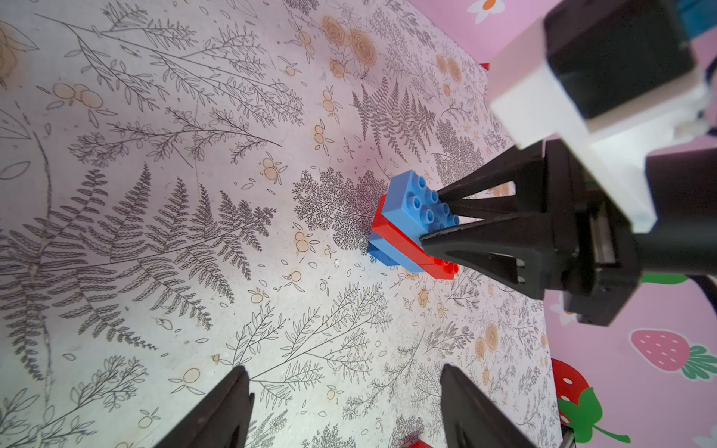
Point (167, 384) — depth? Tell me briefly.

The camera is 14.6 centimetres from point (167, 384).

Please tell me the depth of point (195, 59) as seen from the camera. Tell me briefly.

Close to 17.9 centimetres.

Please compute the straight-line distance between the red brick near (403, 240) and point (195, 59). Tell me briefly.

19.4 centimetres or so.

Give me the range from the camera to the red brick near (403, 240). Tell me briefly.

Roughly 19.1 centimetres from the viewpoint.

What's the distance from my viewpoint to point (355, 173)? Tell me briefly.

Around 25.6 centimetres.

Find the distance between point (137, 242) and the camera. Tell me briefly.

Roughly 14.6 centimetres.

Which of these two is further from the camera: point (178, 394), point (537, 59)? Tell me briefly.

That would be point (178, 394).

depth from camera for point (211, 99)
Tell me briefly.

Estimated at 18.1 centimetres.

